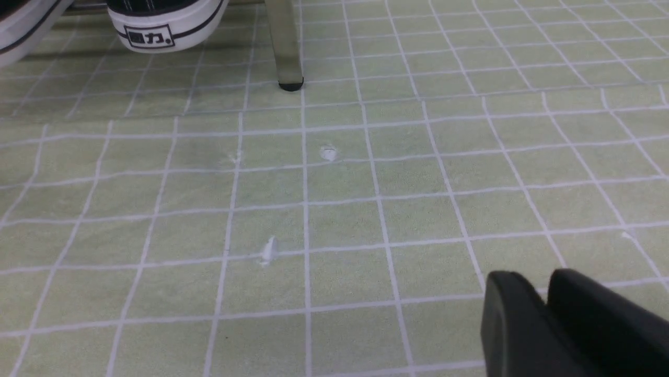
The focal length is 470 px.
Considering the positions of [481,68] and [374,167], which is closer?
[374,167]

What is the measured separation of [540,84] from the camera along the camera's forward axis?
1.326ft

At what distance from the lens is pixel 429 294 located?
25.1 cm

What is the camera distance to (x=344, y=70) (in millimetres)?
437

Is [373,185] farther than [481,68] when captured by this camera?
No

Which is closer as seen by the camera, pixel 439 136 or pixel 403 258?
pixel 403 258

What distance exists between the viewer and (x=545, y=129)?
1.157 feet

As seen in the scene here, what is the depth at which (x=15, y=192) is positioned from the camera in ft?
1.071

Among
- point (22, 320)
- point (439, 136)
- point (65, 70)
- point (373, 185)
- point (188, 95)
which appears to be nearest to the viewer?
point (22, 320)

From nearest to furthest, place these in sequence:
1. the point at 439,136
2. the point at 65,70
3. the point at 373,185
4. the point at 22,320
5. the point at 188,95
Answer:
the point at 22,320, the point at 373,185, the point at 439,136, the point at 188,95, the point at 65,70

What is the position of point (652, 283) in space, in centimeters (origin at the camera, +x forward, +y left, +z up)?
(25.0, -16.1, -4.5)

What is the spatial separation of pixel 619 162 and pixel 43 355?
36.1 cm

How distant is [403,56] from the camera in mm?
452

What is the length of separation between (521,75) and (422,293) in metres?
0.255

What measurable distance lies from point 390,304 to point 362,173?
4.26 inches

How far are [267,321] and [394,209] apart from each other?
0.107 meters

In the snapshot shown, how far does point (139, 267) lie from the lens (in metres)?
0.275

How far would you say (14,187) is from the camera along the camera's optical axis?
332mm

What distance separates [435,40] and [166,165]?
288mm

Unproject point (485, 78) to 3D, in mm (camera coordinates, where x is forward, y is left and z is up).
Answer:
(416, -123, 103)

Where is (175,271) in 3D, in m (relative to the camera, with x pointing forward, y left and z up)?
(0.271, 0.096, -0.042)

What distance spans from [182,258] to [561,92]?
1.041 ft

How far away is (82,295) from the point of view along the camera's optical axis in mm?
262
